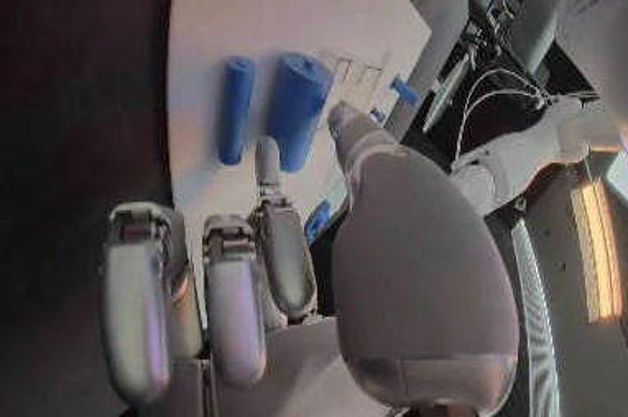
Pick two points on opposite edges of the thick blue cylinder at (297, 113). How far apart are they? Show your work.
Real size: about 3.3 cm
Opposite edges: (269, 106), (320, 120)
Apparent size = sqrt((320 - 269)^2 + (120 - 106)^2) = 53 px
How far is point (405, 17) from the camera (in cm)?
21.3
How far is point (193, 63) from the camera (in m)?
0.08
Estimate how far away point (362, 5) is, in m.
0.15
